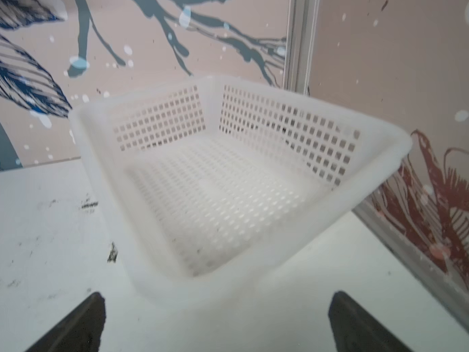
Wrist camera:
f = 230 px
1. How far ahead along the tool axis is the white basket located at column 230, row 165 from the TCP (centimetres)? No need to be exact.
Moving straight along its axis, the tool tip reaches the level of the white basket located at column 230, row 165 after 27 cm.
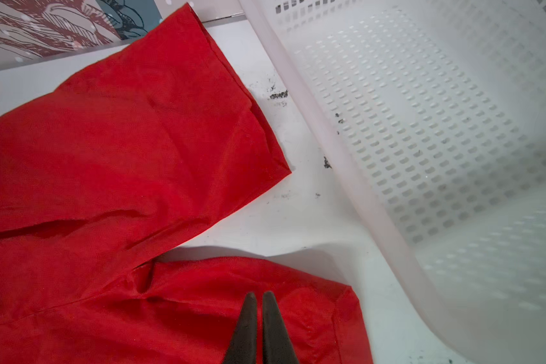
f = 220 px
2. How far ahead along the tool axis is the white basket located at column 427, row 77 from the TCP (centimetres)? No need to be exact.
Moving straight along its axis, the tool tip reaches the level of the white basket located at column 427, row 77 after 21 cm.
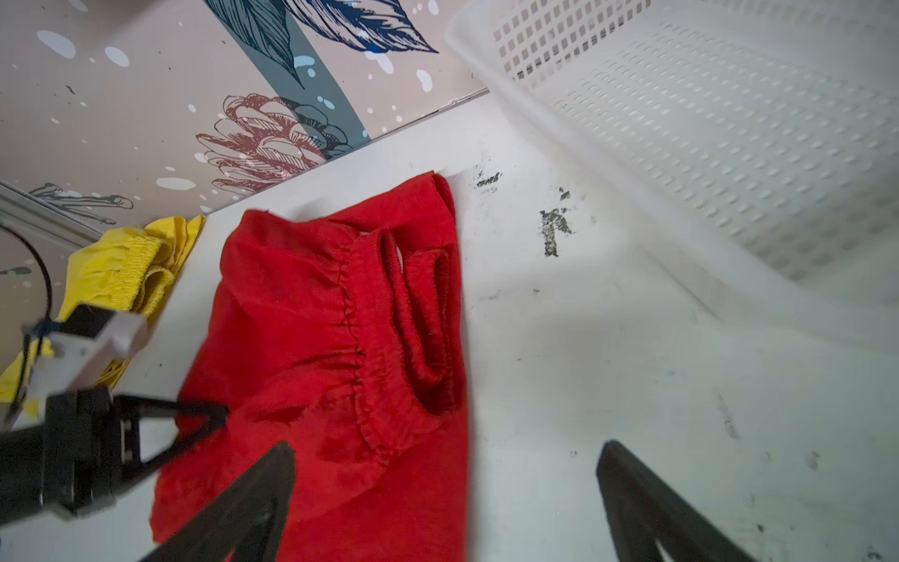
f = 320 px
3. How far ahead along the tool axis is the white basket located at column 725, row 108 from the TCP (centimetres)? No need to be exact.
Moving straight along its axis, the tool tip reaches the level of the white basket located at column 725, row 108 after 22 cm.
